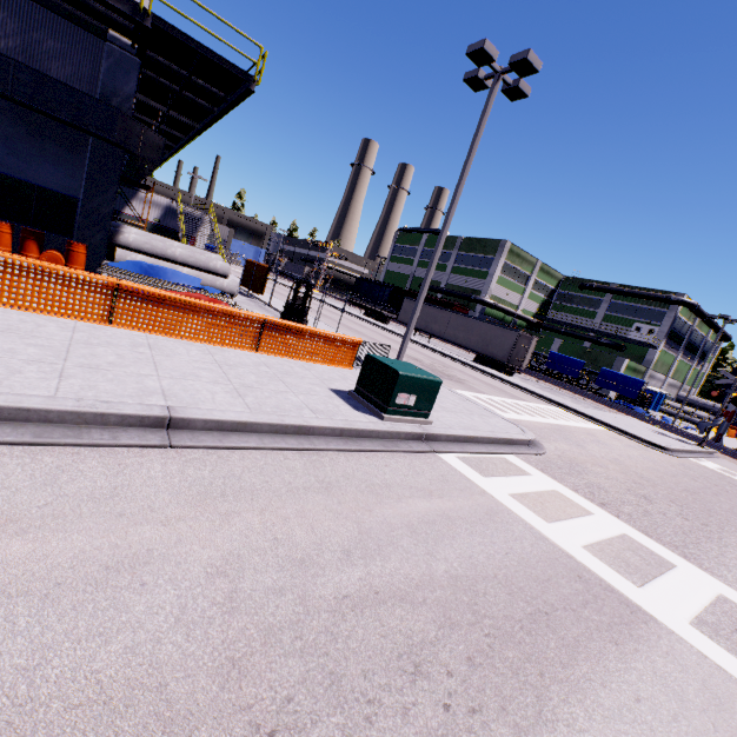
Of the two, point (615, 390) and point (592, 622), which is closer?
point (592, 622)

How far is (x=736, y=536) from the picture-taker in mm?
9111

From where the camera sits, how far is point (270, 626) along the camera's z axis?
2.90 m

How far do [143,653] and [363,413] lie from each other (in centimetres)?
578

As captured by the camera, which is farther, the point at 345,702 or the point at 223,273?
the point at 223,273

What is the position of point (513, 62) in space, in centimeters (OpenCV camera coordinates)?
(414, -869, 1083)

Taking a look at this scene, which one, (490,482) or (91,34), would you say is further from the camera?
(91,34)

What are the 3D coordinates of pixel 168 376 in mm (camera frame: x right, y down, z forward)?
(-3441, 134, 6474)

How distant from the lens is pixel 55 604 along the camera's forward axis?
255cm

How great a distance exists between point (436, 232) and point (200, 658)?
216ft

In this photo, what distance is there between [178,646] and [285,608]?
32.9 inches

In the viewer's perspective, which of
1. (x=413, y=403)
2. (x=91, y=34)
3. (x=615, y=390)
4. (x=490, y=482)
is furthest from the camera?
(x=615, y=390)

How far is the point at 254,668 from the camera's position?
2571 millimetres

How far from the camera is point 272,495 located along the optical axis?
4580 mm

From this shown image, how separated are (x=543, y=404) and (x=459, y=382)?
19.2ft

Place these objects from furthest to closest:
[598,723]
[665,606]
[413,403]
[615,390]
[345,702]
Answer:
[615,390] → [413,403] → [665,606] → [598,723] → [345,702]

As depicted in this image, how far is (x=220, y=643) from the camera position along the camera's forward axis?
266cm

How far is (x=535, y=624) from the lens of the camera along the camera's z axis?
3888 millimetres

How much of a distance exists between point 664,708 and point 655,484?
10.2m

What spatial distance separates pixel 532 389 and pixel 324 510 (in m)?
23.4

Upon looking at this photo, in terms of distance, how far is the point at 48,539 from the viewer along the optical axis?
300 cm

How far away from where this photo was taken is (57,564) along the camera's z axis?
2825 mm

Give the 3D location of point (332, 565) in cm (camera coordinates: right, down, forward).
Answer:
(-36, 198, 376)
